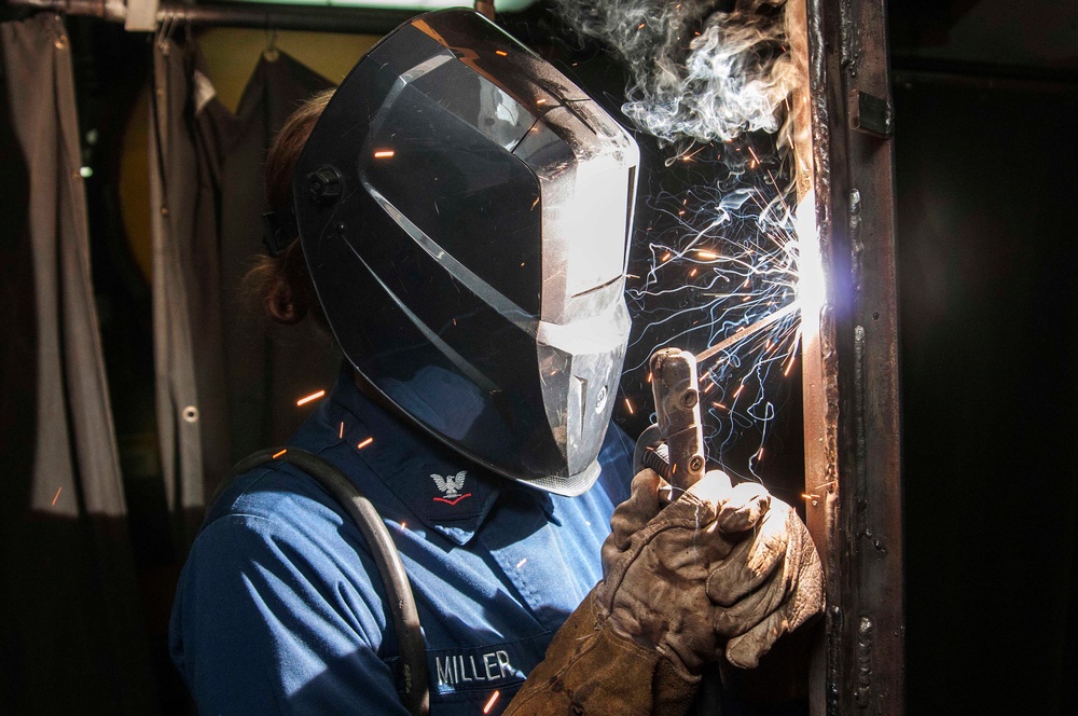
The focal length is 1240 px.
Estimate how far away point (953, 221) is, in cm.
135.0
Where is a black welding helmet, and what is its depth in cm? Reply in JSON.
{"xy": [473, 243], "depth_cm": 89.7}
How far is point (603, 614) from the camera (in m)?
0.825
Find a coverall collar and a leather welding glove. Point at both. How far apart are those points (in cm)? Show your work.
Coverall collar: at (419, 467), depth ≈ 90.3 cm
Leather welding glove: at (763, 582), depth ≈ 76.0 cm
Difference in the image plane ≈ 23.2 cm
Depth difference = 90.3 - 76.0 = 14.3 cm
Straight-line distance = √(difference in the image plane² + depth difference²) = √(23.2² + 14.3²) = 27.3 cm
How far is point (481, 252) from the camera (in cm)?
89.6
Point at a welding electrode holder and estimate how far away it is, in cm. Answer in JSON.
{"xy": [674, 422], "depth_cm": 80.6}
